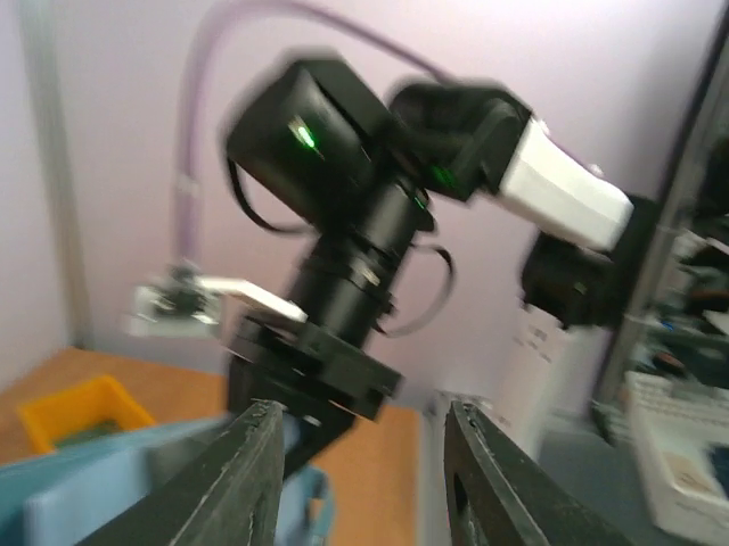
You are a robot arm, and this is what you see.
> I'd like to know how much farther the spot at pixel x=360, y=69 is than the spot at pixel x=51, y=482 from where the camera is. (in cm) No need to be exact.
46
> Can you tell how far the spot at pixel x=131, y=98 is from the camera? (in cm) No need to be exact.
71
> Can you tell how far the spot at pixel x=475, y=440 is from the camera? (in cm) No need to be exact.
8
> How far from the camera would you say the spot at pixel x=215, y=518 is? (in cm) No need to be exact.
6
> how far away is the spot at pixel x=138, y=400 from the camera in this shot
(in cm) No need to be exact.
74
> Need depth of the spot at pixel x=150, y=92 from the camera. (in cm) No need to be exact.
71
